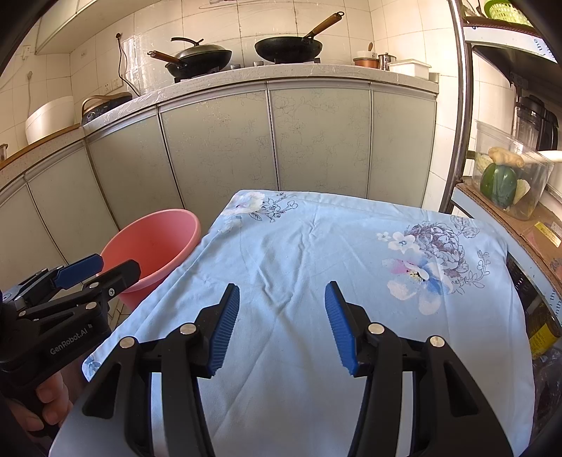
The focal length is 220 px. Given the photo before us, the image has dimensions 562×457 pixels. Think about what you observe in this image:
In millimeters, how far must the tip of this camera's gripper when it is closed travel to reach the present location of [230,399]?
122

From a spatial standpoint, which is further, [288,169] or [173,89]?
[288,169]

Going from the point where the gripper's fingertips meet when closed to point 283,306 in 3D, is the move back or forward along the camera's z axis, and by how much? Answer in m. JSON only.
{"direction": "forward", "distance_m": 0.101}

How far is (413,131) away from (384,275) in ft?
2.762

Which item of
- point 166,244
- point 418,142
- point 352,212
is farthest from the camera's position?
point 418,142

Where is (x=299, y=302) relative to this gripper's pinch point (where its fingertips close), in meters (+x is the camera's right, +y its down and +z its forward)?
(0.019, 0.042, 0.104)

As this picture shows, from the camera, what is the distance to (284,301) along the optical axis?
0.235 meters

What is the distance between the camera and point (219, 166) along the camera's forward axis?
755 mm

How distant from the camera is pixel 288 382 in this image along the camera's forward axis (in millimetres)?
159

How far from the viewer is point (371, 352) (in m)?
0.067

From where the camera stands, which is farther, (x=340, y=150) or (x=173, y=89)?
(x=340, y=150)

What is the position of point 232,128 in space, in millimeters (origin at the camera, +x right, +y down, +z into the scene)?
(-172, -359, 681)

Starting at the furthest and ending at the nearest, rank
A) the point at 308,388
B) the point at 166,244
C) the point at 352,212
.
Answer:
the point at 166,244 → the point at 352,212 → the point at 308,388

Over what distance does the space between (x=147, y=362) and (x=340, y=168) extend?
2.869 ft

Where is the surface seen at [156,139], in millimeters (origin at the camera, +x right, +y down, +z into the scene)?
(-459, -338, 643)

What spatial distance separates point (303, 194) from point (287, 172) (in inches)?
17.23

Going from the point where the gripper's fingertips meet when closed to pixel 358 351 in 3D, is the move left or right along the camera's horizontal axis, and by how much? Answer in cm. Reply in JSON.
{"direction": "right", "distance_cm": 2.8}

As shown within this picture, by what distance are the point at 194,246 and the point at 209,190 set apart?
541mm

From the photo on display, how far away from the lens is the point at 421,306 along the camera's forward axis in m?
0.204

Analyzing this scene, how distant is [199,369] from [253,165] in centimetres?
77.3

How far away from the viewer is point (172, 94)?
1.812ft

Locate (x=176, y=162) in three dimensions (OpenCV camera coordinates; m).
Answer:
(-0.396, -0.258, 0.713)

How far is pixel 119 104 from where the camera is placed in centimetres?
65.1

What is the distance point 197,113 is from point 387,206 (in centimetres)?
66.1

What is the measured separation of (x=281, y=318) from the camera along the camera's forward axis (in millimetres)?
217

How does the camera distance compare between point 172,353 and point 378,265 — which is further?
point 378,265

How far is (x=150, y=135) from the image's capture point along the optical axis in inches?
24.78
